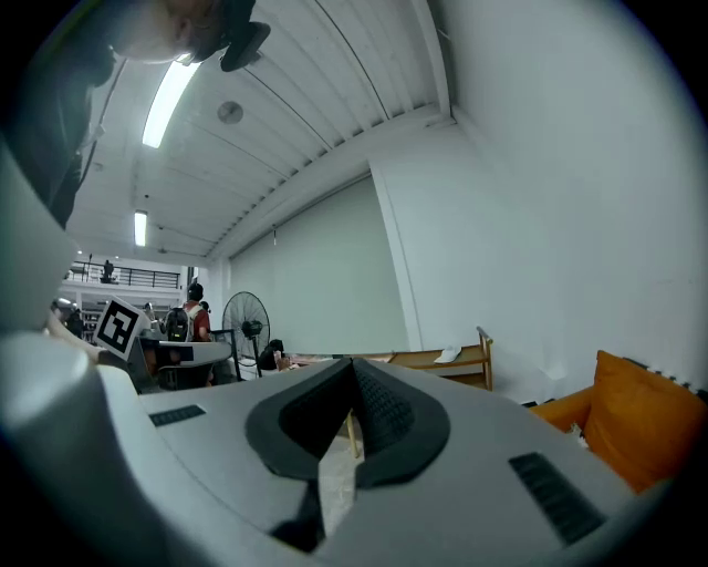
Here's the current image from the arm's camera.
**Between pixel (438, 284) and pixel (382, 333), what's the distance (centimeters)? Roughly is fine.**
The distance is about 69 centimeters.

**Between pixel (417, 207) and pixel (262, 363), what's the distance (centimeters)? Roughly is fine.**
The distance is about 266 centimeters.

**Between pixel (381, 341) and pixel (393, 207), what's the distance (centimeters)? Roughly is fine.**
The distance is about 123 centimeters.

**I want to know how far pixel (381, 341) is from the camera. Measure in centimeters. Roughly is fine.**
Pixel (381, 341) sits about 151 centimeters away.

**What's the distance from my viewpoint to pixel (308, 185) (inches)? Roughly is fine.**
The depth is 74 inches.

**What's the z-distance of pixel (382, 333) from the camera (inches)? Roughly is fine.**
59 inches.

